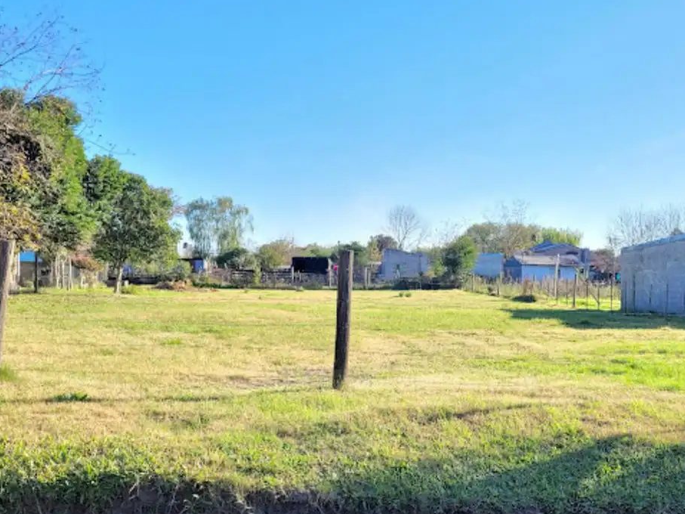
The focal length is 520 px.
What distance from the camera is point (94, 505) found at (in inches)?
152

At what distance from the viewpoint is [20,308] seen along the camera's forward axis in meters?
16.6

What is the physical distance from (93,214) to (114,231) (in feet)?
14.9

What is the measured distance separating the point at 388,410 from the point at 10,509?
316 cm

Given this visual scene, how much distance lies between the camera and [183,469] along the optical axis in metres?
3.97

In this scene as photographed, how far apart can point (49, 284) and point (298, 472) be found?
33.3 m

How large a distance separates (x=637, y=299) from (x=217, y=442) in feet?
72.2

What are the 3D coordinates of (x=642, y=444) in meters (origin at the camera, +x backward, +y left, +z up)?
(-4.42, -2.56, -1.60)

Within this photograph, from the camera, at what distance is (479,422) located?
482 cm

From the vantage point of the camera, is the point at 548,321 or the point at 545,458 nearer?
the point at 545,458

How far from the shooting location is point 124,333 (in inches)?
458

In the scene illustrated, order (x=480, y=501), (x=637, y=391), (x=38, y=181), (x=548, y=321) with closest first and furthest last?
(x=480, y=501) < (x=637, y=391) < (x=38, y=181) < (x=548, y=321)

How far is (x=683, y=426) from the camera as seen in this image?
15.8 ft

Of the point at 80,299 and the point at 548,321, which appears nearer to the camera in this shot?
the point at 548,321

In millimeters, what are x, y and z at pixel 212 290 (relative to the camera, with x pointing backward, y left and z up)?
(-37863, 9381, -2437)

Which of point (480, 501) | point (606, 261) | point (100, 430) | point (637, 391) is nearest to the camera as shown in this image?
point (480, 501)

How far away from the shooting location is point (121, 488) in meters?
3.88

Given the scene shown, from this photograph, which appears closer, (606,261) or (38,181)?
(38,181)

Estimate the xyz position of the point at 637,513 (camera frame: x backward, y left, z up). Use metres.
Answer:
(-3.77, -2.15, -1.87)

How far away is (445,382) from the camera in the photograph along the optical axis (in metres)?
6.97

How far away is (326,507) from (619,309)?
2395 cm

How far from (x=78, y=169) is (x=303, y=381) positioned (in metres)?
18.5

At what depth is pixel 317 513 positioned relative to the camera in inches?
149
